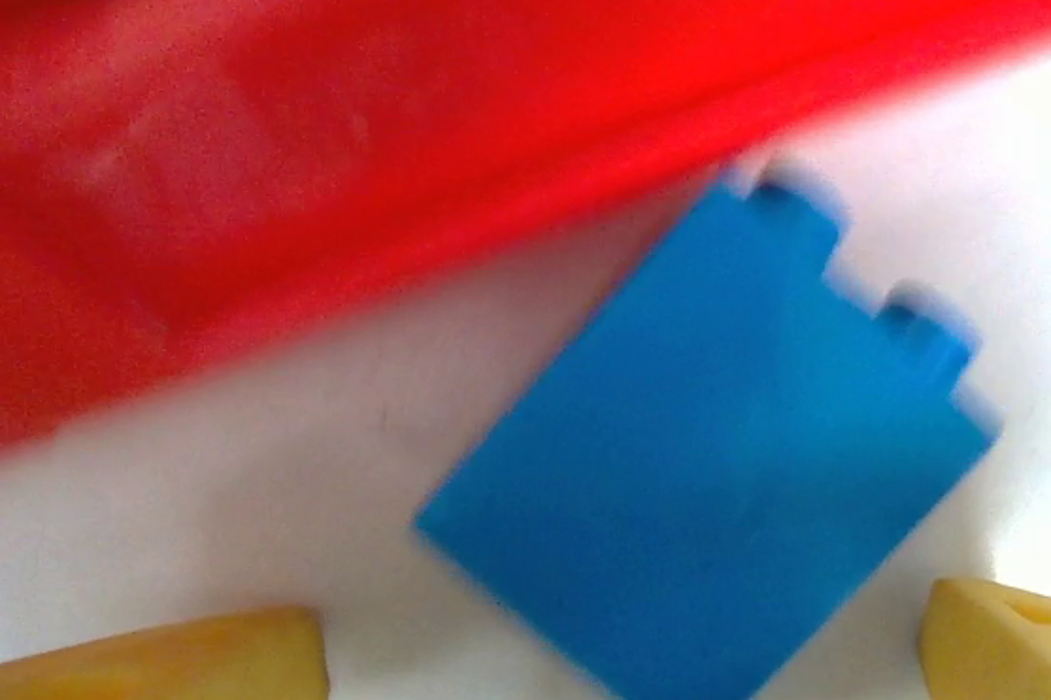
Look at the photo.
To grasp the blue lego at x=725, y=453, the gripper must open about 0.04 m.
